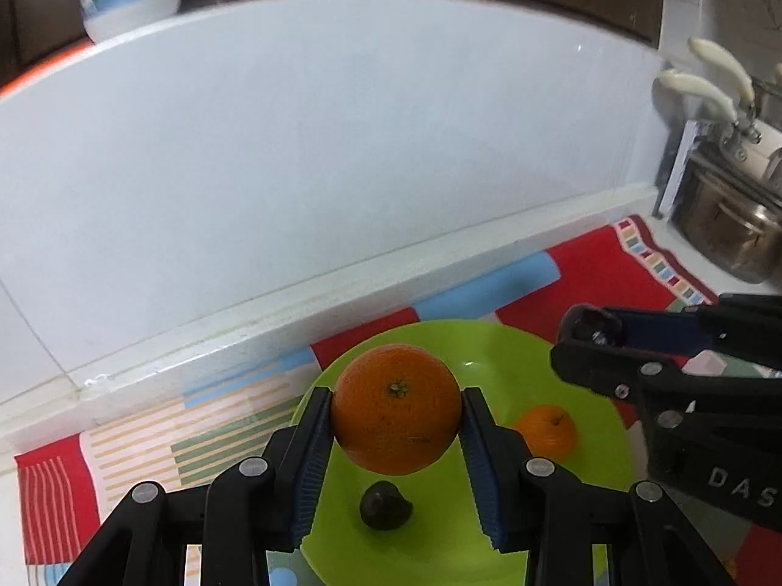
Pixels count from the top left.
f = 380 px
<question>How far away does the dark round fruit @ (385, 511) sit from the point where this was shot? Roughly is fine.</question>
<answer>The depth is 18 cm.</answer>
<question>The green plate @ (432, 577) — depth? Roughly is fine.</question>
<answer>It's 16 cm away.</answer>
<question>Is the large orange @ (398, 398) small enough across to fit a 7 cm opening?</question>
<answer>Yep</answer>
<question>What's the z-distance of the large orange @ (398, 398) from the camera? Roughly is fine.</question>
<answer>About 10 cm from the camera.</answer>
